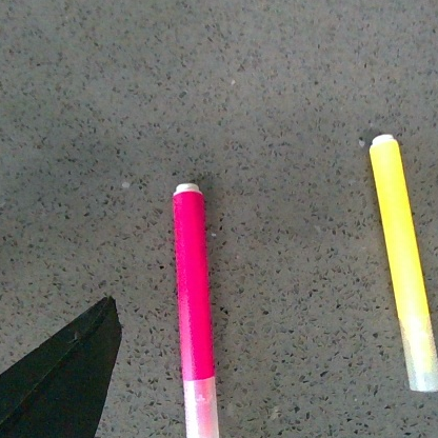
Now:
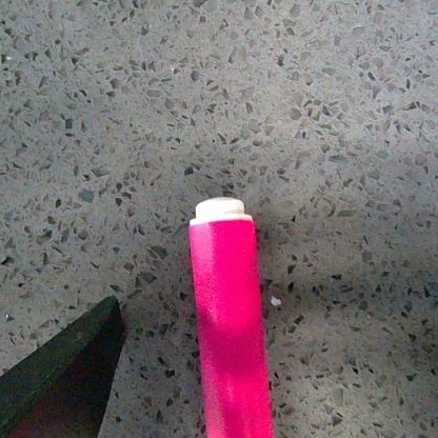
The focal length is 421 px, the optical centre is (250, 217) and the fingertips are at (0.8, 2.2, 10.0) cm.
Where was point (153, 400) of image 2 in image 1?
[153, 279]
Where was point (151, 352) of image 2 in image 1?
[153, 257]
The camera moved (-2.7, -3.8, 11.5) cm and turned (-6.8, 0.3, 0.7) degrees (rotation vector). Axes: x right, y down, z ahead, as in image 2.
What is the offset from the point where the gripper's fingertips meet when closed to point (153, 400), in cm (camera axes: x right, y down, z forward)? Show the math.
Same point in image 1: (153, 279)
Lens distortion: small
Corrected for the turn = (153, 279) rotated by (6.8, -0.3, -0.7) degrees = (152, 230)
Disparity in y = 230 - 400 = -170 px
Pixels from centre = 230 - 217 = 13 px
Depth = (focal length * move down - pixels from centre * move ahead) / disparity = (421 * (-3.8) - 13 * 11.5) / (-170) = (-1599.8 - 149.5) / (-170) = -1749.3 / (-170) = 10.3 cm
Right of the camera = (x - centre x) * depth / focal length = (153 - 250) * 10.3 / 421 = -2.4 cm
Down from the camera = (y - centre y) * depth / focal length = (400 - 217) * 10.3 / 421 = 4.5 cm
Offset = (right, down, depth) - fingertips = (-2.4, 4.5, 10.3) - (0.8, 2.2, 10.0) = (-3.2, 2.3, 0.3) cm
Is that point where the fingertips would close? no
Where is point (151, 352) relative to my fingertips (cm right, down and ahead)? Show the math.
Same point in image 1: (153, 257)
Lens distortion: small
Corrected for the turn = (153, 257) rotated by (6.8, -0.3, -0.7) degrees = (151, 208)
Disparity in y = 208 - 352 = -144 px
Pixels from centre = 208 - 217 = -9 px
Depth = (focal length * move down - pixels from centre * move ahead) / disparity = (421 * (-3.8) - (-9) * 11.5) / (-144) = (-1599.8 - (-103.5)) / (-144) = -1496.3 / (-144) = 10.4 cm
Right of the camera = (x - centre x) * depth / focal length = (151 - 250) * 10.4 / 421 = -2.4 cm
Down from the camera = (y - centre y) * depth / focal length = (352 - 217) * 10.4 / 421 = 3.3 cm
Offset = (right, down, depth) - fingertips = (-2.4, 3.3, 10.4) - (0.8, 2.2, 10.0) = (-3.2, 1.1, 0.4) cm
Is that point where the fingertips would close? maybe
